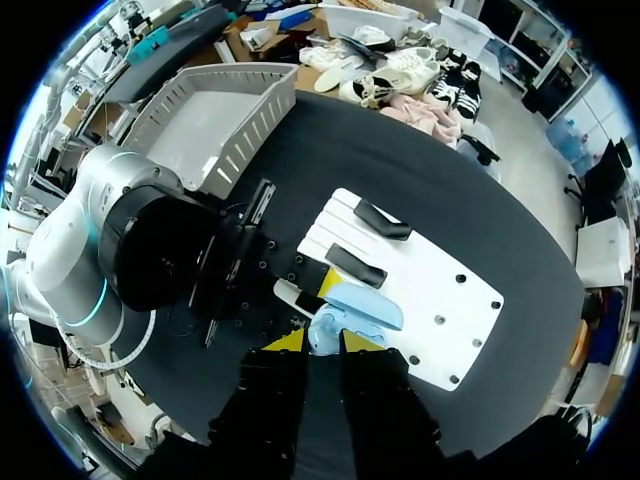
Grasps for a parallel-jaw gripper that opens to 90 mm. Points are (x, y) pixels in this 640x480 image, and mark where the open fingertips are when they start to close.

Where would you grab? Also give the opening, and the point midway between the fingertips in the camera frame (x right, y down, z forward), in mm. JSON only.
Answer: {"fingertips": [[344, 282], [363, 250]], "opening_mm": 43, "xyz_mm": [34, 18, 241]}

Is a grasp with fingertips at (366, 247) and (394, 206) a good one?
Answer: Yes

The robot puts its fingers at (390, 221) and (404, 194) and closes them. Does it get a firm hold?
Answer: No

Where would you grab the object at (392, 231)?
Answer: [[370, 239], [388, 210]]

